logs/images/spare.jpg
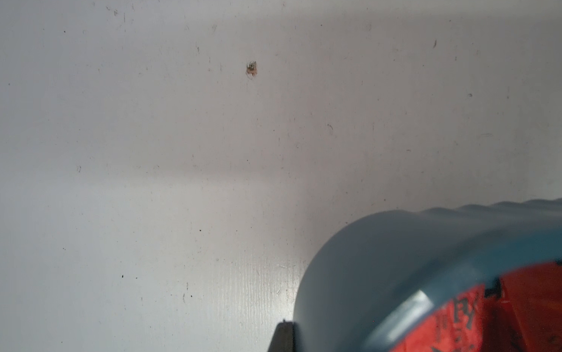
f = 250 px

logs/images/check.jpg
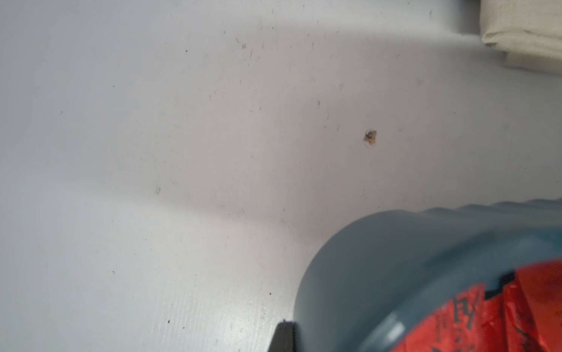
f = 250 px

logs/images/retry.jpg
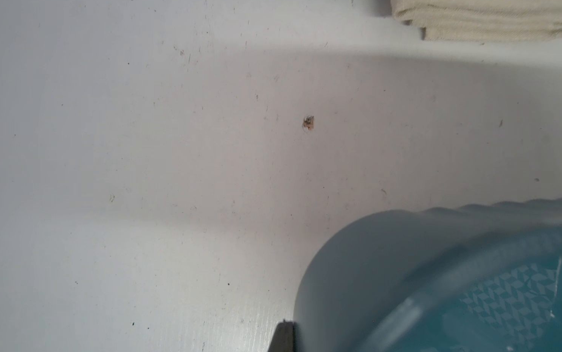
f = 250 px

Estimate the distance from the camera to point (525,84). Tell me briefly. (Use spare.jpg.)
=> The distance between the lens and point (525,84) is 201 millimeters.
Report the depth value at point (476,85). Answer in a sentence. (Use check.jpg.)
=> From where the picture was taken, point (476,85) is about 191 millimeters away.
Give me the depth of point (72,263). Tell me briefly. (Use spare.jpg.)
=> The camera sees point (72,263) at a depth of 221 millimeters.
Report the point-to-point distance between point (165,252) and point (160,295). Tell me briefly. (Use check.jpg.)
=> The distance from point (165,252) to point (160,295) is 30 millimeters.
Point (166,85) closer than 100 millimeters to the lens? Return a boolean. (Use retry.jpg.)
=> False
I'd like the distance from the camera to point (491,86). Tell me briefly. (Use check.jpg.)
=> The camera is separated from point (491,86) by 190 millimeters.
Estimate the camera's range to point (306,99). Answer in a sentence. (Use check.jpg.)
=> Seen from the camera, point (306,99) lies at a depth of 195 millimeters.
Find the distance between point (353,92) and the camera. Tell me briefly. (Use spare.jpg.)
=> In camera coordinates, point (353,92) has a depth of 204 millimeters.
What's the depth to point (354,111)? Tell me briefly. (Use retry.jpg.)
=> Point (354,111) appears at a camera distance of 199 millimeters.
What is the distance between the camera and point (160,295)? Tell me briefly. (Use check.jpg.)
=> The z-distance from the camera to point (160,295) is 191 millimeters.
